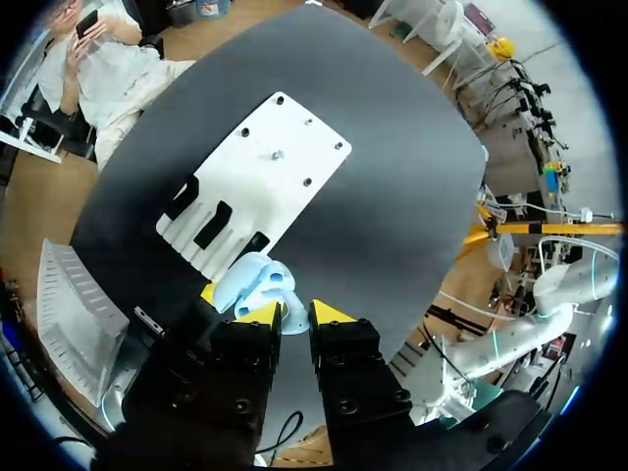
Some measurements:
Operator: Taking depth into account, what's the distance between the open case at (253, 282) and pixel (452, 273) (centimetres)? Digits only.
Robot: 161.0
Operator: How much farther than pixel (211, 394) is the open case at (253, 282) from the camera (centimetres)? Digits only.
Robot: 7.9
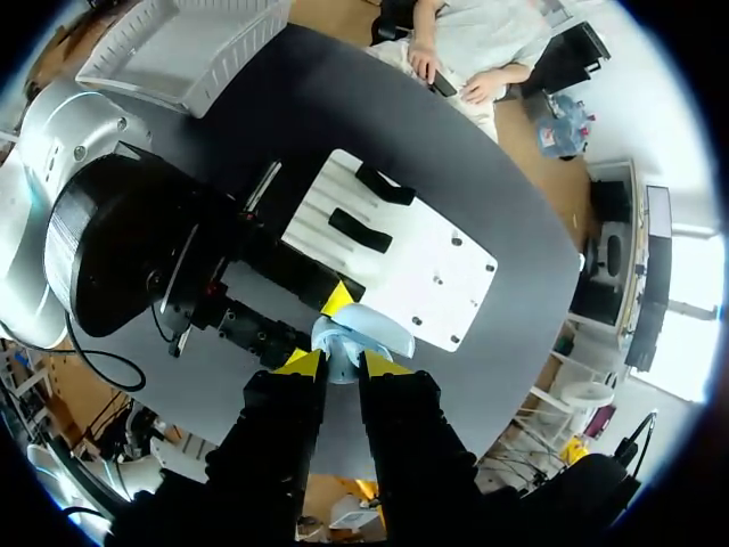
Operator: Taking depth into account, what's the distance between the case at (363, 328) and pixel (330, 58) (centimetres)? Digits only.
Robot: 35.8
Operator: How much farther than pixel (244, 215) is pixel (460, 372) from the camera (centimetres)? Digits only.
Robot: 24.6
